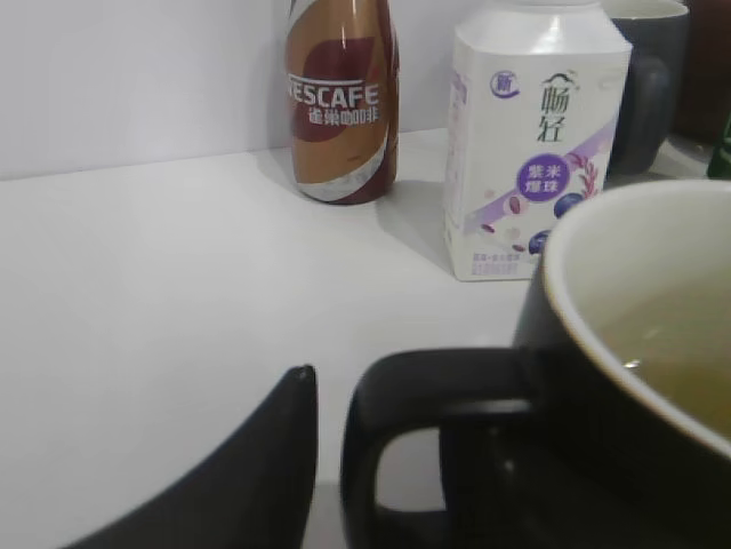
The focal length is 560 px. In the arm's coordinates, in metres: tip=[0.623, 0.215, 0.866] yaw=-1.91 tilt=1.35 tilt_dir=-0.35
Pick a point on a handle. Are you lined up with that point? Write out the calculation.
Handle: pixel (423, 423)
Spot straight below the gripper: (370, 526)
Offset right in the picture ≈ 0.007 m
Offset up in the picture ≈ -0.022 m (measured in the arm's xy plane; from this camera angle, the point appears above the landing spot)
Picture right, in the arm's axes = (cos(yaw), sin(yaw)) = (cos(-1.91), sin(-1.91)) = (-0.333, -0.943)
Picture up, in the arm's axes = (-sin(yaw), cos(yaw)) = (0.943, -0.333)
Move = offset right × picture right + offset up × picture up = 0.007 × (-0.333, -0.943) + (-0.022) × (0.943, -0.333) = (-0.023, 0.001) m
Goal = tip + move = (0.623, 0.215) + (-0.023, 0.001) = (0.600, 0.216) m
Distance to move = √((-0.023)² + 0.001²) = 0.023 m
Lined up (within 0.02 m)? 0.023 ≥ 0.02, so no
